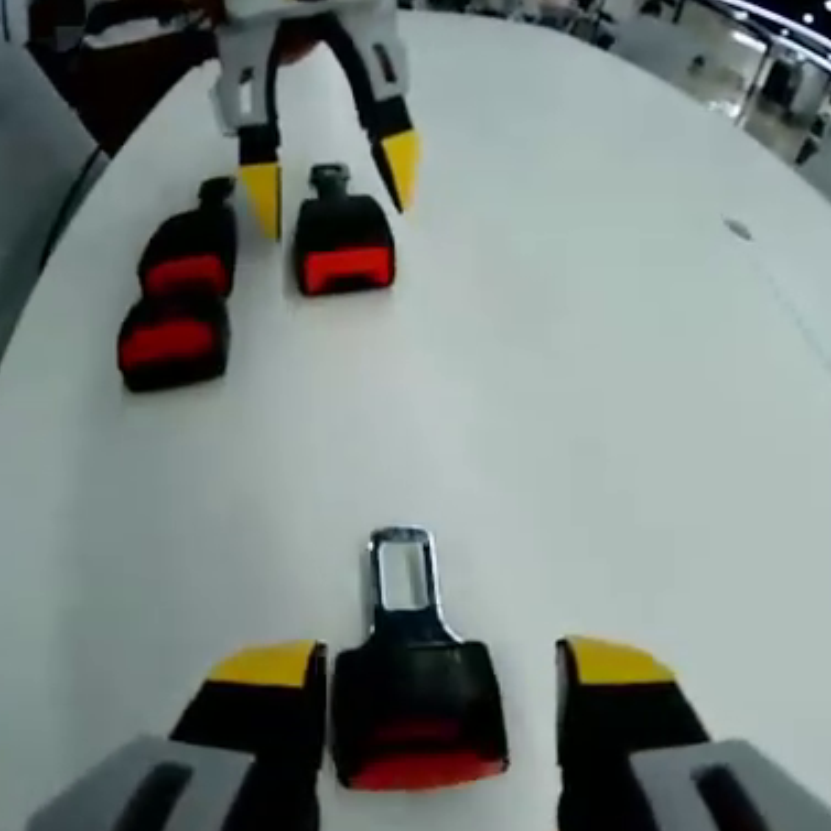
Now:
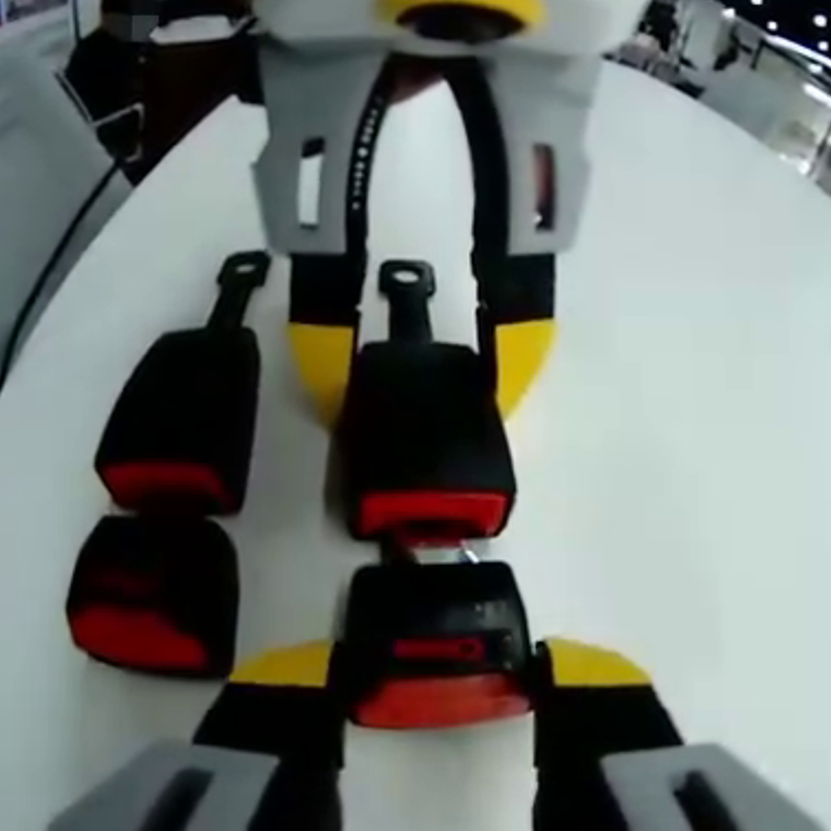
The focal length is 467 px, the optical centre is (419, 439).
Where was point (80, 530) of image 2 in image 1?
[115, 336]
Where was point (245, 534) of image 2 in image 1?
[234, 310]
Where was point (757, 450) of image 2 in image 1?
[601, 257]
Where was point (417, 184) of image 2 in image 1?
[337, 126]
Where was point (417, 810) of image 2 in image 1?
[357, 447]
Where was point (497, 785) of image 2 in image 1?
[412, 429]
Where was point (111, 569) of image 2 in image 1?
[154, 309]
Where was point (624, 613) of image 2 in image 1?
[492, 332]
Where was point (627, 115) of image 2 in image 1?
[523, 64]
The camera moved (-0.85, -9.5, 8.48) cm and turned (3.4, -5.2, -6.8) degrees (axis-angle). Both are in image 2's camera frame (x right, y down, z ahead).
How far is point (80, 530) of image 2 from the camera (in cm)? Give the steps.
Same point in image 1: (115, 336)
Lens distortion: too large to triangulate
Estimated depth ≈ 14.0 cm
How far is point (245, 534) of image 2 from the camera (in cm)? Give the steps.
Same point in image 1: (234, 310)
Lens distortion: too large to triangulate
Estimated depth ≈ 14.8 cm
